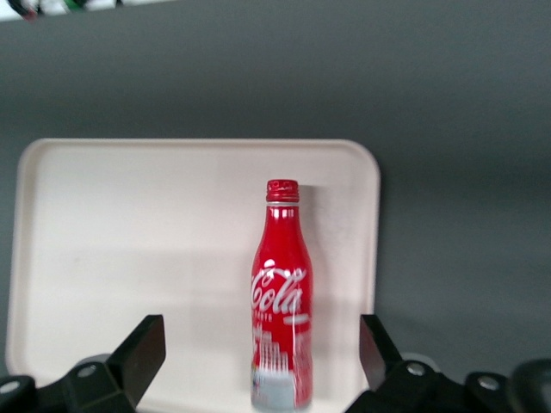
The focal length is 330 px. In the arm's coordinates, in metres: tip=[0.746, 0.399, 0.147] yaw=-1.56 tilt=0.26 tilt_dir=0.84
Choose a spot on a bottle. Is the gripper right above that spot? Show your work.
Bottle: pixel (281, 293)
Where the gripper would land: (297, 276)
Offset right in the picture ≈ -0.013 m
Offset up in the picture ≈ -0.013 m
Picture right, in the arm's axes = (cos(yaw), sin(yaw)) = (cos(-1.56), sin(-1.56)) = (0.011, -1.000)
Picture up, in the arm's axes = (-sin(yaw), cos(yaw)) = (1.000, 0.011)
Move = offset right × picture right + offset up × picture up = -0.013 × (0.011, -1.000) + (-0.013) × (1.000, 0.011) = (-0.013, 0.013) m
New position = tip + move = (0.746, 0.399) + (-0.013, 0.013) = (0.733, 0.412) m
Distance to move = √((-0.013)² + 0.013²) = 0.018 m
Lined up (within 0.02 m)? 0.018 < 0.02, so yes
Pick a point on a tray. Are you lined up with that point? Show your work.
Tray: pixel (130, 242)
Where the gripper would land: (297, 276)
Offset right in the picture ≈ -0.187 m
Offset up in the picture ≈ 0.027 m
Picture right, in the arm's axes = (cos(yaw), sin(yaw)) = (cos(-1.56), sin(-1.56)) = (0.011, -1.000)
Picture up, in the arm's axes = (-sin(yaw), cos(yaw)) = (1.000, 0.011)
Move = offset right × picture right + offset up × picture up = -0.187 × (0.011, -1.000) + 0.027 × (1.000, 0.011) = (0.025, 0.187) m
New position = tip + move = (0.746, 0.399) + (0.025, 0.187) = (0.771, 0.586) m
Distance to move = √(0.025² + 0.187²) = 0.189 m
Lined up (within 0.02 m)? 0.189 ≥ 0.02, so no
